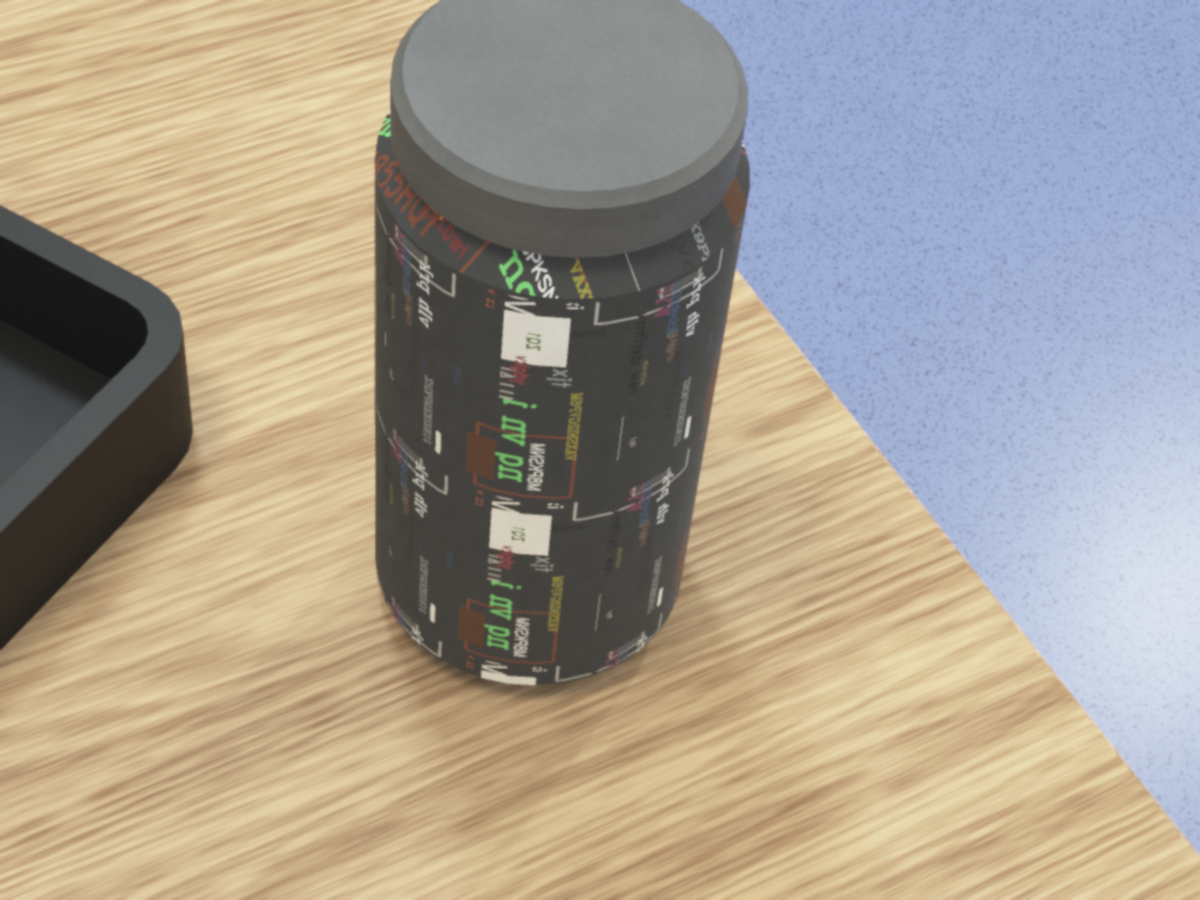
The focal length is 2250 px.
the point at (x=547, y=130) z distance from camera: 0.37 meters
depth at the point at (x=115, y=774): 0.44 meters
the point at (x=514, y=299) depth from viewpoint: 0.37 meters
